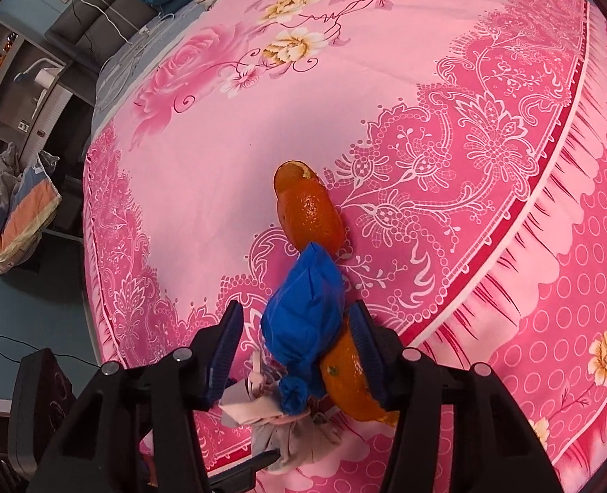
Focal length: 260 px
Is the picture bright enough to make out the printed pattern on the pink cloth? Yes, the lighting is bright enough to see the pattern clearly.
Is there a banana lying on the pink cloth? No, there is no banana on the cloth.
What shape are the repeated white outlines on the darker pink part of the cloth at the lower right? Small circles
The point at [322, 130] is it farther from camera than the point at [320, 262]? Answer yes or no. yes
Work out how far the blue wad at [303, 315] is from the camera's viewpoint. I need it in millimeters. 111 millimetres
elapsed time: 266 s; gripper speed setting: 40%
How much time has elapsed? 266 s
